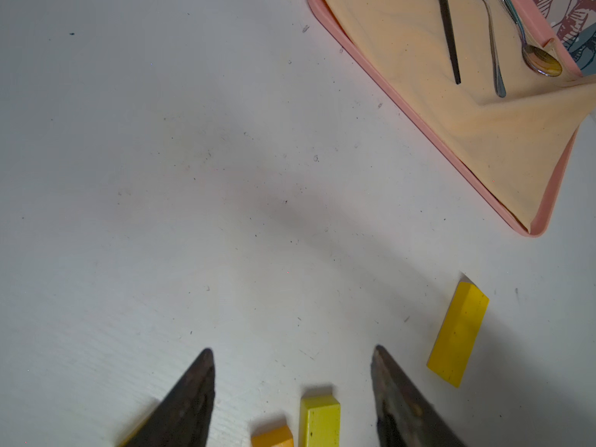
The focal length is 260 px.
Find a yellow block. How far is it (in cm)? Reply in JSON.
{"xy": [457, 337], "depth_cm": 24.8}
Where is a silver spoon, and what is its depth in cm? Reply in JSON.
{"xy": [500, 89], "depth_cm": 31.6}
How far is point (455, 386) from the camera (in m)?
0.24
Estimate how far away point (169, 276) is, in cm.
18.3
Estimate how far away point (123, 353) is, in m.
0.17
